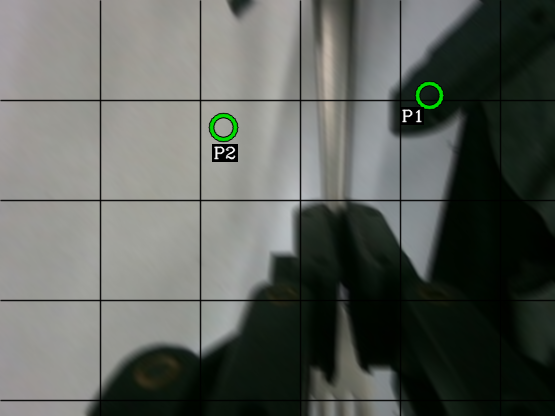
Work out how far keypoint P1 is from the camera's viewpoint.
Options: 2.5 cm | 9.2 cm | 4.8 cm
9.2 cm
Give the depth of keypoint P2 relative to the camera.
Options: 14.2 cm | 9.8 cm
14.2 cm
